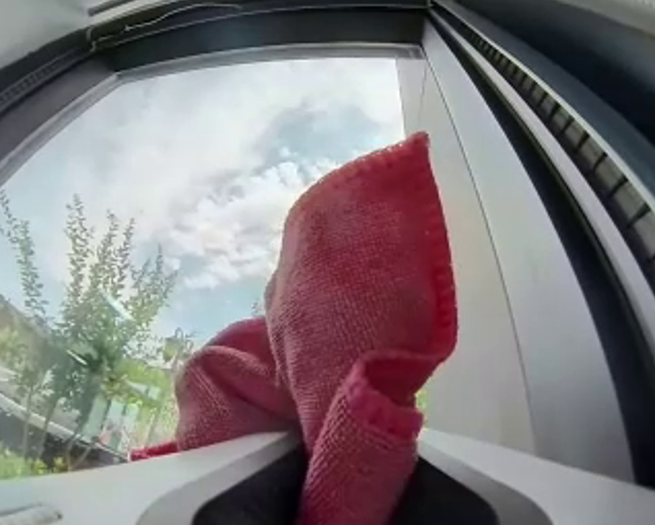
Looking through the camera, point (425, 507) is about 66 millimetres away.
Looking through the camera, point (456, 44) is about 267 millimetres away.
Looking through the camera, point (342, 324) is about 86 millimetres away.
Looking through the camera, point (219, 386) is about 111 millimetres away.
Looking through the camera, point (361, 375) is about 72 millimetres away.
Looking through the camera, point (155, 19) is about 469 millimetres away.
